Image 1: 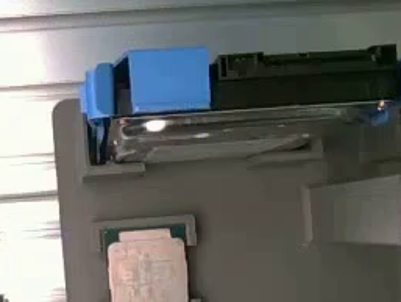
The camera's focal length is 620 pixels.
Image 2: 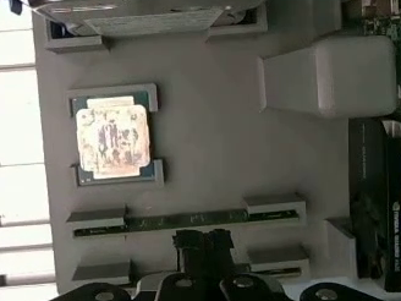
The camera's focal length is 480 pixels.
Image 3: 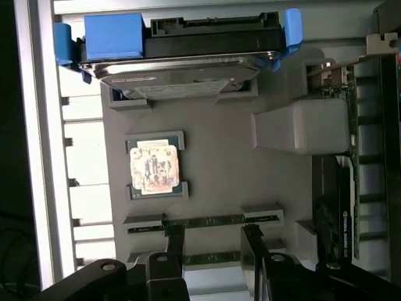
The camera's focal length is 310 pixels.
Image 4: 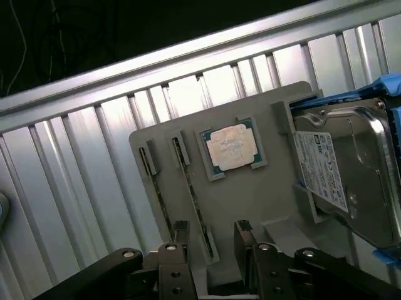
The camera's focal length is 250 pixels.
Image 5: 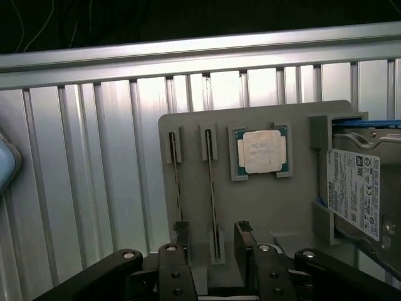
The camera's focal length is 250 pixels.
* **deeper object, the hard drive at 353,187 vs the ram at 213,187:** The ram
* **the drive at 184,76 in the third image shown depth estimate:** 0.167 m
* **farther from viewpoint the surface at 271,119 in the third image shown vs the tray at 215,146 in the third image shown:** The tray at 215,146 in the third image shown
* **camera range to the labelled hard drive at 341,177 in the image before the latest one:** 0.172 m
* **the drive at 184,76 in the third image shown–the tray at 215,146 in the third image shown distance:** 0.128 m
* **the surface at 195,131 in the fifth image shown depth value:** 0.258 m
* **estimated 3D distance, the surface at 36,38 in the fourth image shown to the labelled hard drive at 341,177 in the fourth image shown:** 1.317 m
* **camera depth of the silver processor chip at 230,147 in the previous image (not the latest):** 0.253 m
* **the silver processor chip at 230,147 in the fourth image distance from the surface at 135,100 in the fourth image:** 0.119 m
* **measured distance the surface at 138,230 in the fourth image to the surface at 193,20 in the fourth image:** 0.982 m
